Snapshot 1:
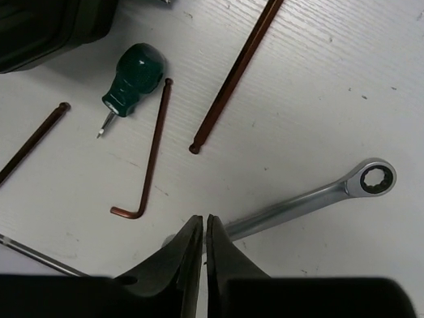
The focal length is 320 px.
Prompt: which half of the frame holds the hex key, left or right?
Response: Left

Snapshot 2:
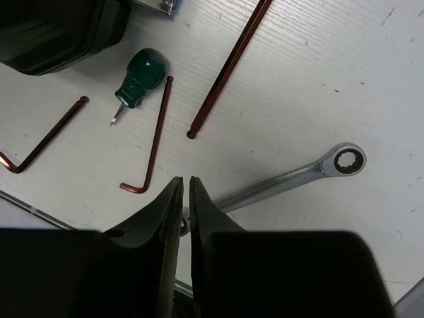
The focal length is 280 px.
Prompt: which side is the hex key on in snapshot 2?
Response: Left

